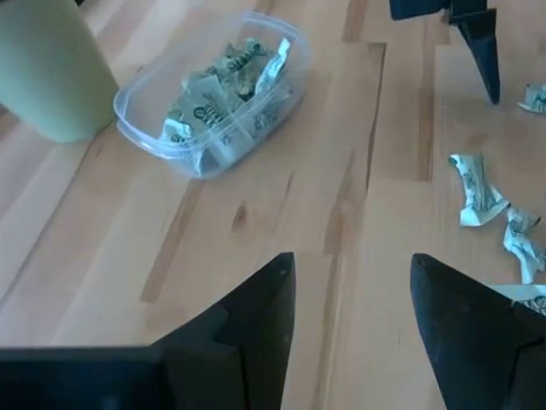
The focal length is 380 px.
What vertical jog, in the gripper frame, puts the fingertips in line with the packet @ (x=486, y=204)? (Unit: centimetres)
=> Down by 2.6 centimetres.
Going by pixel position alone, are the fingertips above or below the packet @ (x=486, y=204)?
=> Below.
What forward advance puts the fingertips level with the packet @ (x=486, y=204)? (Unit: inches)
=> 5.0 inches.
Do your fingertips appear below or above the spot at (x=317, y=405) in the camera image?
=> Above.
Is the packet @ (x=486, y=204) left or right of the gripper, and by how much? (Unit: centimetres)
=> Right by 9.4 centimetres.
